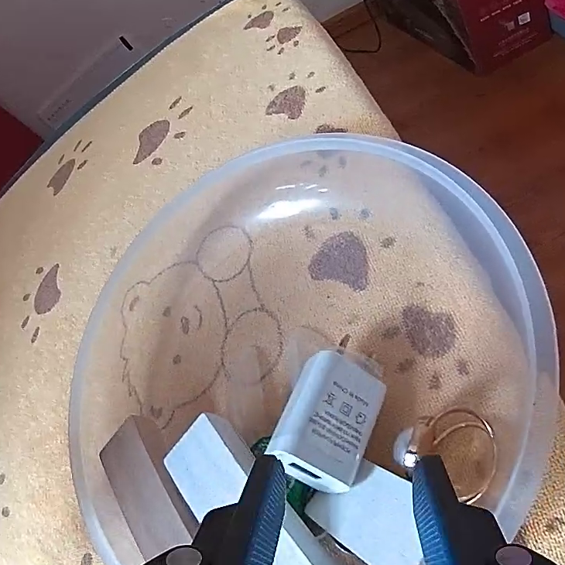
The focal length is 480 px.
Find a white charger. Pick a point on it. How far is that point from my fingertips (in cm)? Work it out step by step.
Where the fingertips would meet: at (355, 476), depth ≈ 12.9 cm
White charger: at (320, 436), depth ≈ 15.5 cm
Forward = object depth − fingertip depth = 15.5 − 12.9 = 2.6 cm
Right of the fingertips ≈ -1.1 cm
Down from the fingertips ≈ -0.6 cm
Distance = √(forward² + right² + down²) = √(2.6² + (-1.1)² + (-0.6)²) = 2.9 cm
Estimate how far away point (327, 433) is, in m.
0.157
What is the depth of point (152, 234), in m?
0.230
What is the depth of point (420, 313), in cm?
19.5
